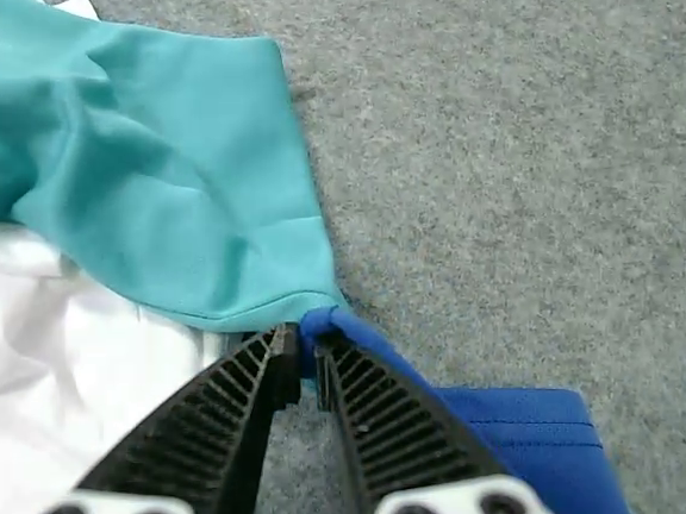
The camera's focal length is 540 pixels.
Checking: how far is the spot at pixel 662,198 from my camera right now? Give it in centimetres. 24.2
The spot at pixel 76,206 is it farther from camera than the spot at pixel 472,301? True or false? False.
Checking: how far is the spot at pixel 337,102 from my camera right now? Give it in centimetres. 24.5
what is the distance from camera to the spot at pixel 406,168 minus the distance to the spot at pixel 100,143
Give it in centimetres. 6.8
